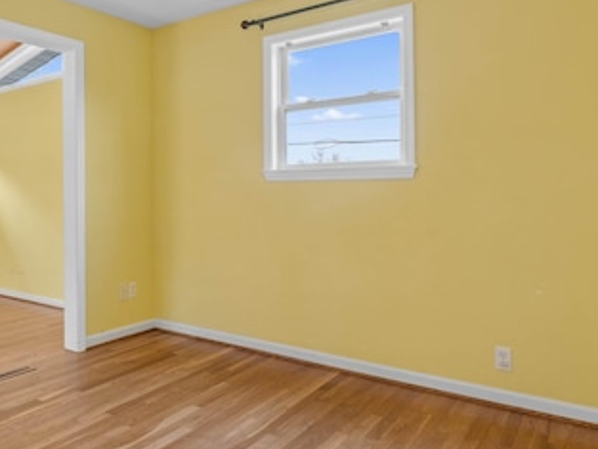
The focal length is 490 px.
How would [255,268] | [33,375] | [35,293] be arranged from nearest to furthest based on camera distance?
[33,375]
[255,268]
[35,293]

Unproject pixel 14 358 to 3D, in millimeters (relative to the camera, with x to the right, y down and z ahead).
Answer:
(-2114, 1002, 3235)

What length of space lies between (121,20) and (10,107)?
2.29 m

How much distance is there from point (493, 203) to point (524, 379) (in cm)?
99

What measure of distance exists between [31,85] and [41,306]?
98.4 inches

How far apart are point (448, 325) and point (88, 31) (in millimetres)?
3306

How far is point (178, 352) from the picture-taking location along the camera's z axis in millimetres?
3645

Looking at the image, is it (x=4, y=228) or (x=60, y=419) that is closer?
(x=60, y=419)

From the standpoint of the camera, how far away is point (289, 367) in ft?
11.5

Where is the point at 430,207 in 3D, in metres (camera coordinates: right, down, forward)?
(0.74, -0.10, 3.28)

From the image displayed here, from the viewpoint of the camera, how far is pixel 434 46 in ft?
10.7

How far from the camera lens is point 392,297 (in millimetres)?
3375

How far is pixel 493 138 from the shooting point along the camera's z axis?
123 inches

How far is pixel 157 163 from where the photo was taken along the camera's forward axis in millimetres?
4266

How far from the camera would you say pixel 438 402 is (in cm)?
309

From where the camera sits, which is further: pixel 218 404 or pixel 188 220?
pixel 188 220

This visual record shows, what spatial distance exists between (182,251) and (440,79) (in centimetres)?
231

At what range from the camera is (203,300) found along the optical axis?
4.07 m

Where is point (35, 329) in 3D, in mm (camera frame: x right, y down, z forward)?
(-2397, 962, 4008)

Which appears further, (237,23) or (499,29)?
(237,23)

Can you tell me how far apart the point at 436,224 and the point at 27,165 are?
432 cm

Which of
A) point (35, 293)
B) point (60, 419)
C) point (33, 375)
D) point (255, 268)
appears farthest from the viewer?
point (35, 293)

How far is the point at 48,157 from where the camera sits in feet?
16.2
